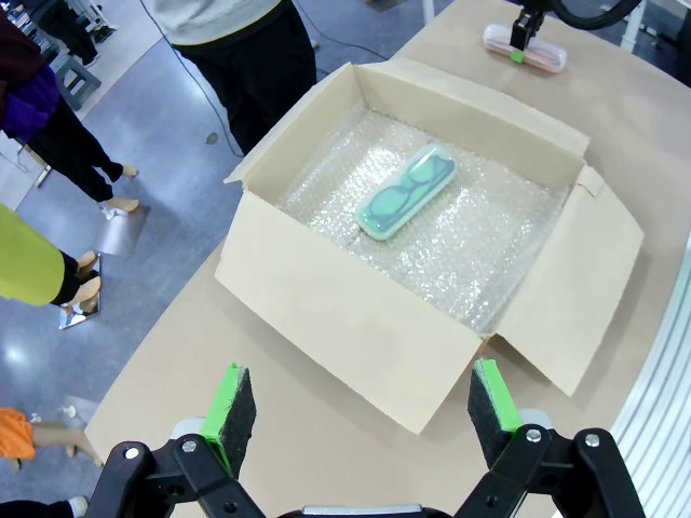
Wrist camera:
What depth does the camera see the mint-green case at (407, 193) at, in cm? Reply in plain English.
The camera is separated from the mint-green case at (407, 193) by 51.7 centimeters.
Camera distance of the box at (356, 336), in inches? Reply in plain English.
The estimated depth of the box at (356, 336) from the camera is 16.3 inches.
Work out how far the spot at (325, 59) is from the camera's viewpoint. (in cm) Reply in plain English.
The spot at (325, 59) appears at a camera distance of 199.9 centimeters.
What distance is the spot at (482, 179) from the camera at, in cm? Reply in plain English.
The spot at (482, 179) appears at a camera distance of 52.5 centimeters.
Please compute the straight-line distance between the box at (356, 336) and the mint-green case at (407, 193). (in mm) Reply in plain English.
The segment joining the box at (356, 336) and the mint-green case at (407, 193) has a length of 213 millimeters.
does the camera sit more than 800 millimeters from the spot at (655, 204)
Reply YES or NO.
NO
